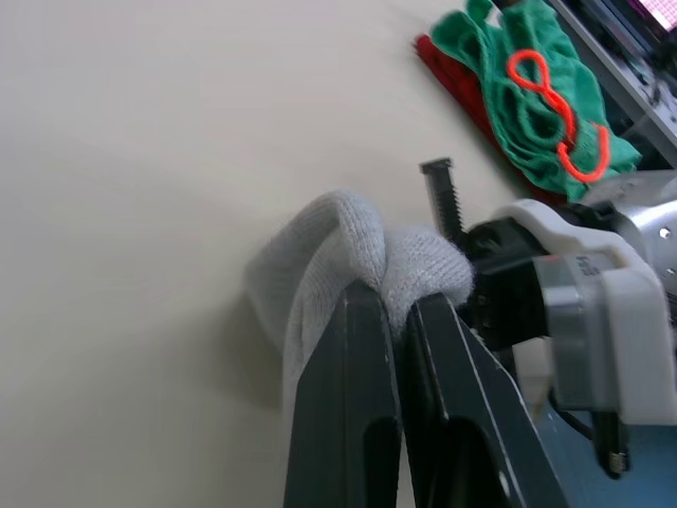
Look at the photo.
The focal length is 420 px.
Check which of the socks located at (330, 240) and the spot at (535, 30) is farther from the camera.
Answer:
spot at (535, 30)
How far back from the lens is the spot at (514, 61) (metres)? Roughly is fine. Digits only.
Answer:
0.36
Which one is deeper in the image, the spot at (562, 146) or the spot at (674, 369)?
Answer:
spot at (562, 146)
